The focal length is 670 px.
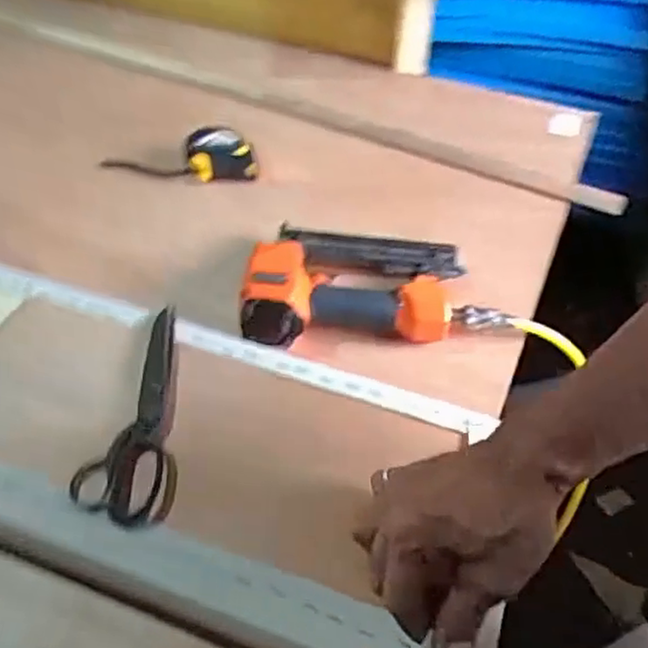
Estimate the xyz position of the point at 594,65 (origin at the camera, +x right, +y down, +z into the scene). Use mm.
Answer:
(509, -487, 1266)

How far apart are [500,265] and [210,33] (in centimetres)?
65.9

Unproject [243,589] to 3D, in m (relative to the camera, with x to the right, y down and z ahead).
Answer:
(-0.049, 0.161, 0.407)

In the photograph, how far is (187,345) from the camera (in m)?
0.536

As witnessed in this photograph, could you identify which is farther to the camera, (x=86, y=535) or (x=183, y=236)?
(x=183, y=236)

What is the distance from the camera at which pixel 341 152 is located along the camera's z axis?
86.7cm

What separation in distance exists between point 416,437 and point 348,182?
423 millimetres

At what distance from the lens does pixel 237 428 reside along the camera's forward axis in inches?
19.79

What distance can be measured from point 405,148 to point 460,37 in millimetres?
504

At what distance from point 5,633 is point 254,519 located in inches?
7.11

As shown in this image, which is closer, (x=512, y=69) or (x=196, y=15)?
(x=196, y=15)

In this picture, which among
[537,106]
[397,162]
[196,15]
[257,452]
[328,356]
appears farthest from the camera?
[196,15]

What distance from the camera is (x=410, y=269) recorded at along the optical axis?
68.8 cm

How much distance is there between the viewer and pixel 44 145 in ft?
3.478

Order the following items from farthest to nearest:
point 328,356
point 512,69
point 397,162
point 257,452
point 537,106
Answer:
point 512,69 → point 537,106 → point 397,162 → point 328,356 → point 257,452

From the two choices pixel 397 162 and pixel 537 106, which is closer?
pixel 397 162

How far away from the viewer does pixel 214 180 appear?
2.651 ft

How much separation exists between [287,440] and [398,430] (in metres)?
0.082

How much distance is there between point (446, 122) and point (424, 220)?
195 millimetres

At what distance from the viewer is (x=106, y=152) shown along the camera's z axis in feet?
3.352

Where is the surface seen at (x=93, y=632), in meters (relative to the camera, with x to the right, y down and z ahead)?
(-0.154, 0.206, 0.450)

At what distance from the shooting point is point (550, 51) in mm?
1251

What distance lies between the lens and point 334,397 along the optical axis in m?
0.514
